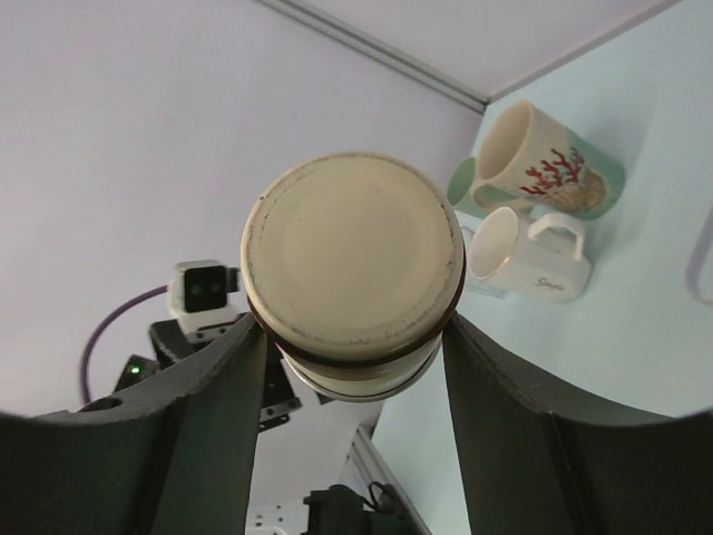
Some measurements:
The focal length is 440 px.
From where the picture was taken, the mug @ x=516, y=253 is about 42cm away.
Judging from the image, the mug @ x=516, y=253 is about 13cm long.
